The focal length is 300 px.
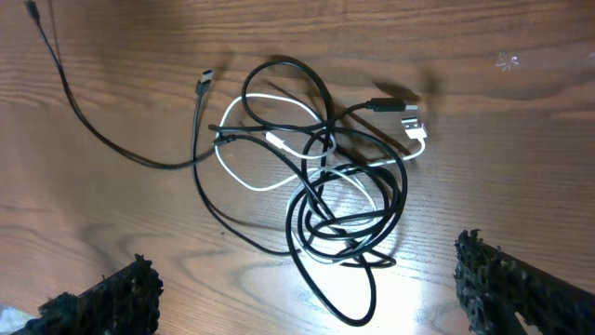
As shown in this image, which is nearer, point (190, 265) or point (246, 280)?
point (246, 280)

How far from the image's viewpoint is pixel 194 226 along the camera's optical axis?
409 millimetres

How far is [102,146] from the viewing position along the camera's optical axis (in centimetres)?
44.1

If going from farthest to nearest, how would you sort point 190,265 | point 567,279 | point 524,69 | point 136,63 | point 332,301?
point 190,265, point 136,63, point 332,301, point 567,279, point 524,69

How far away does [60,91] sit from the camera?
17.63 inches

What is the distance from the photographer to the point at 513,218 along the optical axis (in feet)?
0.866

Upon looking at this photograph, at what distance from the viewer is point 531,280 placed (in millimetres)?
66

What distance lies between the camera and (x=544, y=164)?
0.809 ft

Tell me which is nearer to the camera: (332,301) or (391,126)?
(391,126)

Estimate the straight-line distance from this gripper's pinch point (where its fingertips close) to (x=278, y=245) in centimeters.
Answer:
27.8

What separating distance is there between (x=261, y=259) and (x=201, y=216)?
0.099 metres

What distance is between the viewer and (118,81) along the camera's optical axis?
40.0 cm

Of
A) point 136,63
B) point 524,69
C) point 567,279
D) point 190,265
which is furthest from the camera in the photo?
point 190,265

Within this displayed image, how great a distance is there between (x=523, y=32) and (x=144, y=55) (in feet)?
1.290

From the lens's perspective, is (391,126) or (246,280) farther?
(246,280)

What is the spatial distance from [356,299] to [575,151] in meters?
0.247

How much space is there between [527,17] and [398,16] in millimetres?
95

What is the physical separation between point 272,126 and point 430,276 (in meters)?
0.220

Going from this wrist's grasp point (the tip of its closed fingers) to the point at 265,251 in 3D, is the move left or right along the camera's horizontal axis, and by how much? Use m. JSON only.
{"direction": "left", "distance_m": 0.036}

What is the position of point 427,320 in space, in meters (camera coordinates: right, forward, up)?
(0.140, 0.317, -0.163)

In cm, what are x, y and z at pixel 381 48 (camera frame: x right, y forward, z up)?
(7.9, 27.2, 10.6)

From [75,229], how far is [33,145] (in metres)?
0.157

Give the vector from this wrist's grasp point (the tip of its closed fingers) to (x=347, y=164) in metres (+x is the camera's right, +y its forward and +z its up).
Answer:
(0.049, 0.187, 0.037)

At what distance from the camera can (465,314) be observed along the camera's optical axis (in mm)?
300

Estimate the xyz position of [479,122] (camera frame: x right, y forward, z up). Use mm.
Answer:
(158, 257, 38)

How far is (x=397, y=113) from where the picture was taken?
28.0 centimetres

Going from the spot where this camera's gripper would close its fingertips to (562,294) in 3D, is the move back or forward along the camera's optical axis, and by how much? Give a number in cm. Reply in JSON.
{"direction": "back", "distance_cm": 3.5}
